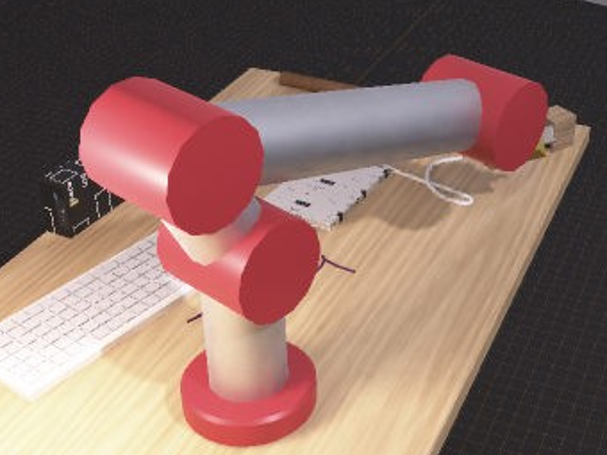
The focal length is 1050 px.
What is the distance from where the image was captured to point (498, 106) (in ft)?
3.768

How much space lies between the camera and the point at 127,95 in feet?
3.035

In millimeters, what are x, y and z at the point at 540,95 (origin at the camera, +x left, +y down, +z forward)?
(-273, -152, 1191)

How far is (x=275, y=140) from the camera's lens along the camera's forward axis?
96.5 centimetres

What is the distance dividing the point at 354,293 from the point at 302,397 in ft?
0.768

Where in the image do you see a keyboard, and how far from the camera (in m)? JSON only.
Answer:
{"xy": [77, 322], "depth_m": 1.263}

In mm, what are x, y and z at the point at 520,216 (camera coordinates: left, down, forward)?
(-301, -14, 1447)

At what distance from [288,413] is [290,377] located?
0.168 ft

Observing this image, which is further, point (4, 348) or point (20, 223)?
point (20, 223)

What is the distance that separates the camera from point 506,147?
46.32 inches

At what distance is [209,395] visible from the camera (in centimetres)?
111.9

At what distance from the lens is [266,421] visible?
42.74 inches

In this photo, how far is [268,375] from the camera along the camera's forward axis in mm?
1096

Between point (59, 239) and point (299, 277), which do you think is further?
point (59, 239)

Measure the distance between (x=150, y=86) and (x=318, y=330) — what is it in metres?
0.430

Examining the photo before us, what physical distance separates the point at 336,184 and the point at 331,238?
124 millimetres

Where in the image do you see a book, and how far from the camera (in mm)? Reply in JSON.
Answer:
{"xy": [327, 195], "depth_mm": 1494}

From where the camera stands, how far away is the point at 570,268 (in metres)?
2.392

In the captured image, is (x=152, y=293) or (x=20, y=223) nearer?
(x=152, y=293)
